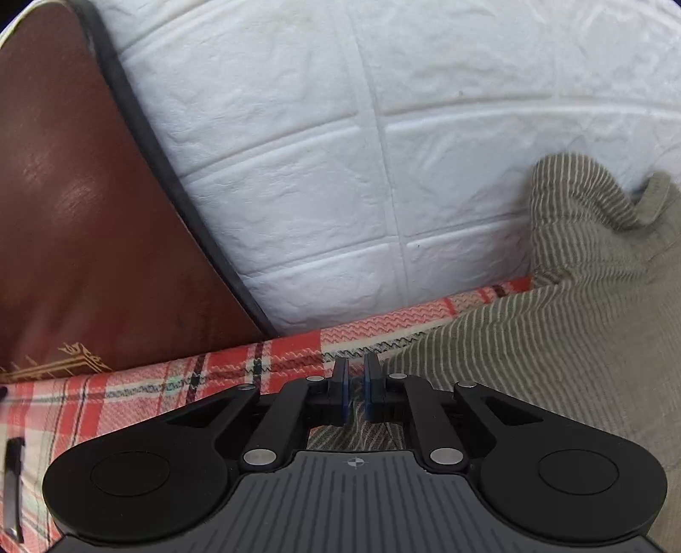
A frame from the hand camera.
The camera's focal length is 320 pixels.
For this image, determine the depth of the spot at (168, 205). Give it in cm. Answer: 17 cm
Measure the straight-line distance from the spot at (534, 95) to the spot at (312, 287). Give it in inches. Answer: 9 in
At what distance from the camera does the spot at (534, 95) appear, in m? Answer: 0.15 m
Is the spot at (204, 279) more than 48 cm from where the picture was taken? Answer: No
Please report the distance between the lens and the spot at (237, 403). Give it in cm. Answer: 8 cm
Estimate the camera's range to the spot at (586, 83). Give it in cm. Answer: 13 cm
